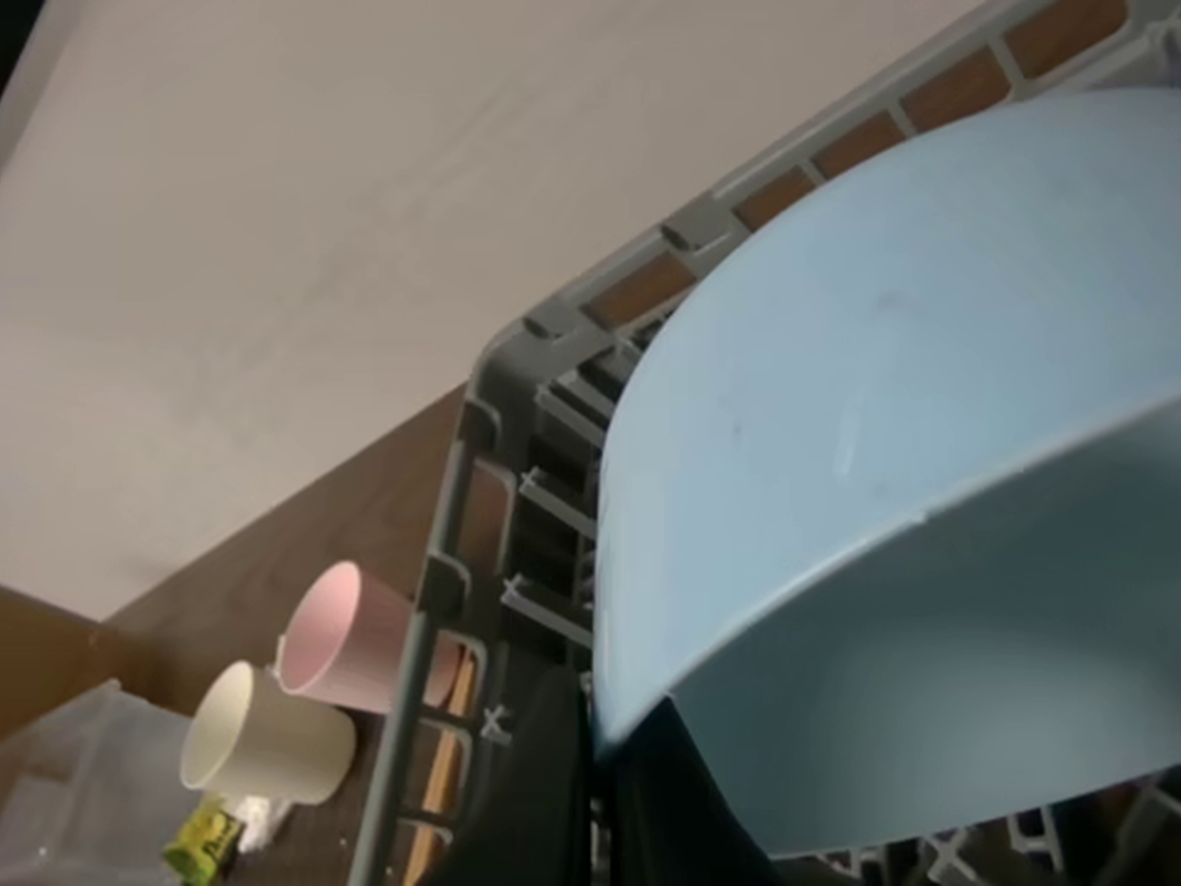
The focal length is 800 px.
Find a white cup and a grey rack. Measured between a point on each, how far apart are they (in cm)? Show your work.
White cup: at (271, 742), depth ≈ 47.0 cm
Grey rack: at (554, 365), depth ≈ 45.4 cm
Gap in the image plane ≈ 27.7 cm
Depth gap = 47.0 - 45.4 = 1.6 cm
Total distance = √(gap in the image plane² + depth gap²) = √(27.7² + 1.6²) = 27.7 cm
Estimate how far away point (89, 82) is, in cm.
51.0
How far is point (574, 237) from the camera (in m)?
0.560
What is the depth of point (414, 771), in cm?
34.1
